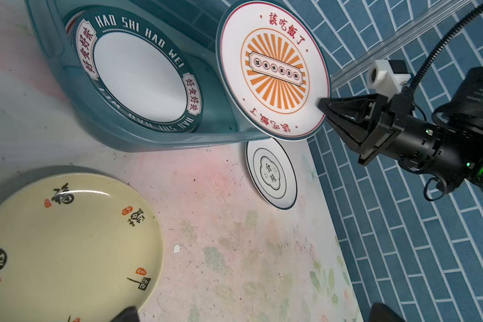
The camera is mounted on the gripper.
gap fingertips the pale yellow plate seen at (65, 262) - 22cm
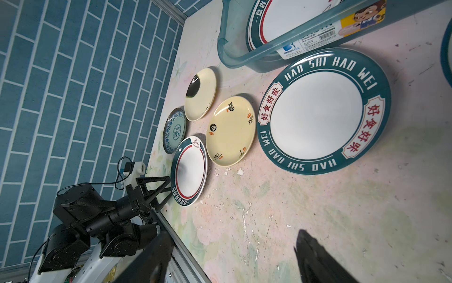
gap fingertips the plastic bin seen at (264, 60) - 27cm
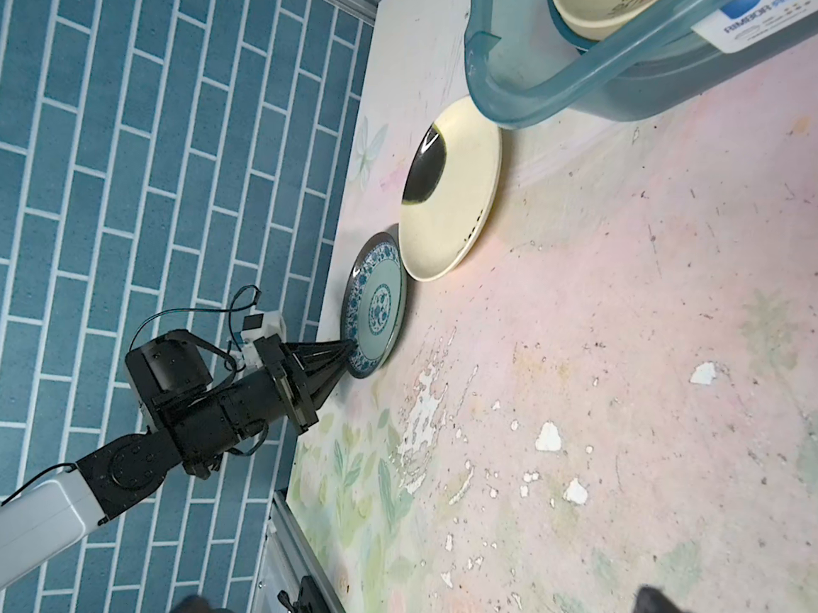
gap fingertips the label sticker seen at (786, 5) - 23cm
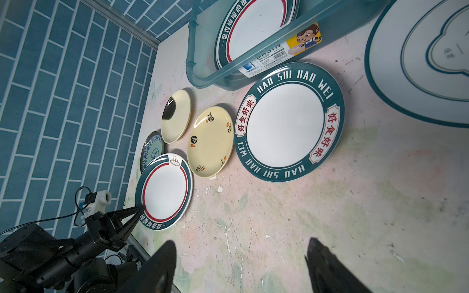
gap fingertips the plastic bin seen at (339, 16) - 26cm
